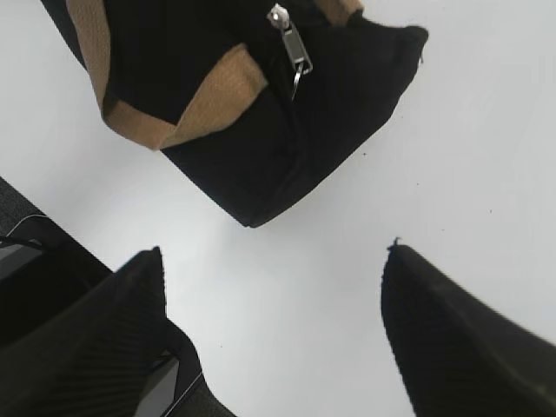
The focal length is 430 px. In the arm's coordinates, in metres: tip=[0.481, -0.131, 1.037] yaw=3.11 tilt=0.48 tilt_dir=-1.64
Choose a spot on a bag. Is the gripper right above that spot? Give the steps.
Bag: pixel (209, 73)
Spot straight below the gripper: (265, 236)
Error right in the picture ≈ -0.029 m
Error up in the picture ≈ 0.090 m
Picture right, in the arm's axes = (cos(yaw), sin(yaw)) = (cos(3.11), sin(3.11)) = (-1.000, 0.032)
Picture up, in the arm's axes = (-sin(yaw), cos(yaw)) = (-0.032, -1.000)
Move = error right × picture right + error up × picture up = -0.029 × (-1.000, 0.032) + 0.090 × (-0.032, -1.000) = (0.026, -0.091) m
Goal = tip + move = (0.481, -0.131) + (0.026, -0.091) = (0.507, -0.222) m
Distance to move = √(0.026² + (-0.091)²) = 0.095 m
Lined up (within 0.02 m)? 0.095 ≥ 0.02, so no
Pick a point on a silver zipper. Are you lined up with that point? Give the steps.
Silver zipper: pixel (279, 16)
Spot straight below the gripper: (265, 236)
Error right in the picture ≈ 0.006 m
Error up in the picture ≈ 0.109 m
Picture right, in the arm's axes = (cos(yaw), sin(yaw)) = (cos(3.11), sin(3.11)) = (-1.000, 0.032)
Picture up, in the arm's axes = (-sin(yaw), cos(yaw)) = (-0.032, -1.000)
Move = error right × picture right + error up × picture up = 0.006 × (-1.000, 0.032) + 0.109 × (-0.032, -1.000) = (-0.009, -0.109) m
Goal = tip + move = (0.481, -0.131) + (-0.009, -0.109) = (0.472, -0.240) m
Distance to move = √((-0.009)² + (-0.109)²) = 0.109 m
Lined up (within 0.02 m)? 0.109 ≥ 0.02, so no
